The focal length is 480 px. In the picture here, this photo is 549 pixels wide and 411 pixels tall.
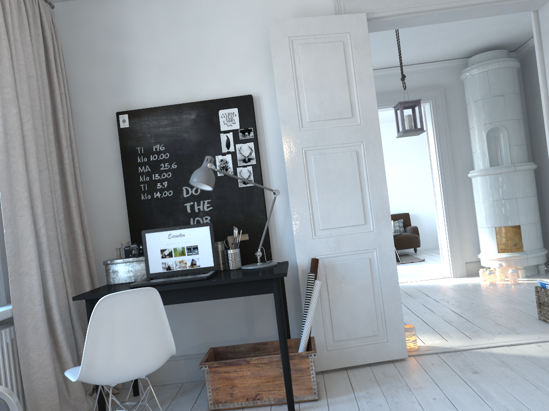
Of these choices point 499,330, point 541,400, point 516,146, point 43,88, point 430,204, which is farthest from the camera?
point 430,204

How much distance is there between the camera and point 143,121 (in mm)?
3271

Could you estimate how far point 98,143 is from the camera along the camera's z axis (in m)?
3.34

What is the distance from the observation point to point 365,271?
3.15 metres

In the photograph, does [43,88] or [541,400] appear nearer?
[541,400]

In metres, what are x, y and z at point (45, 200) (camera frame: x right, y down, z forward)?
(-1.33, -0.08, 2.76)

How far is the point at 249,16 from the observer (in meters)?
3.30

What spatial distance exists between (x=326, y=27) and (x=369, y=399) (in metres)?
2.33

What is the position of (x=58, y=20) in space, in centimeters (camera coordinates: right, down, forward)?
(-153, -137, 336)

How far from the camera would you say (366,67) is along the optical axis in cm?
318

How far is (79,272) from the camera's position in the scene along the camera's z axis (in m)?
3.01

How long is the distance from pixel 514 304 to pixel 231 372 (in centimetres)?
298

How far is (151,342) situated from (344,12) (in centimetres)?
246

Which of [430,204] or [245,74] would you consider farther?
[430,204]

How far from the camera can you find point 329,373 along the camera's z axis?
3097 millimetres

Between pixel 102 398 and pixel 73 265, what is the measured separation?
88 cm

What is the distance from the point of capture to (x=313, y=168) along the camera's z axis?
313 cm

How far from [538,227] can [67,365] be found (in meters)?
5.25

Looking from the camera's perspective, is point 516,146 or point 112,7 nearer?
point 112,7

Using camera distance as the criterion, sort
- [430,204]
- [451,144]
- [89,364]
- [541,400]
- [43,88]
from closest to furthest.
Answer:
1. [89,364]
2. [541,400]
3. [43,88]
4. [451,144]
5. [430,204]

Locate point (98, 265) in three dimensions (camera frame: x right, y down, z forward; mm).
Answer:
(-1233, 358, 3338)

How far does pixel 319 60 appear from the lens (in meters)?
3.14

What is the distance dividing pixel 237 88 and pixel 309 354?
6.02 feet
